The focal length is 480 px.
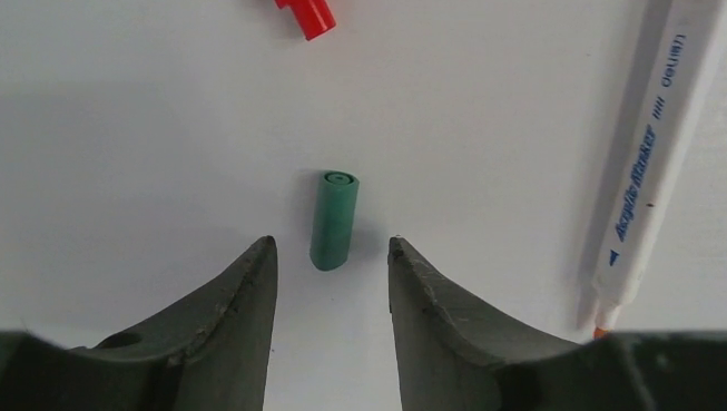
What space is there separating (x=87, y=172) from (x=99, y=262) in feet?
0.125

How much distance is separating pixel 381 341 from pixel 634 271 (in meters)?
0.085

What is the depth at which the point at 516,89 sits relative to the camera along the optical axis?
5.11 inches

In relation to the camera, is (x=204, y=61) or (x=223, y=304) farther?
(x=204, y=61)

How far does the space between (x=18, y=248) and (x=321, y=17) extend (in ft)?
0.498

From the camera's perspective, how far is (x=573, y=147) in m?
0.136

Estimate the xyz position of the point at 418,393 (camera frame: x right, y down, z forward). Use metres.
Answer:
(0.010, 0.035, 0.092)

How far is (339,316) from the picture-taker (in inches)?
6.84

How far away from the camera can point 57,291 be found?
186mm

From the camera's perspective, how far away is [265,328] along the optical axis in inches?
4.73

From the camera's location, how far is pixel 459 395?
62 millimetres

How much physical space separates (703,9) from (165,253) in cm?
17.1

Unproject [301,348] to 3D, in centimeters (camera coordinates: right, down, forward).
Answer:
(-2.4, 5.4, 18.4)

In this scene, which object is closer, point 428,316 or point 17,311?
point 428,316

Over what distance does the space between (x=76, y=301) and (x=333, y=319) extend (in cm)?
10.6

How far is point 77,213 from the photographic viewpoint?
0.546ft

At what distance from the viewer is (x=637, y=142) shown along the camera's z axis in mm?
130

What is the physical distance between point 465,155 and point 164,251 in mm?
111

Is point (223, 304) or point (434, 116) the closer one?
point (223, 304)

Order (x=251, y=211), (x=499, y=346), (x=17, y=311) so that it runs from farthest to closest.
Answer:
(x=17, y=311) → (x=251, y=211) → (x=499, y=346)

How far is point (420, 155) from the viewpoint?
14.2 centimetres

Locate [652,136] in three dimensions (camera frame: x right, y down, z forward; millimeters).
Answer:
(74, -18, 125)

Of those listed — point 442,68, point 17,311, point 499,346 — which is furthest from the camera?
point 17,311
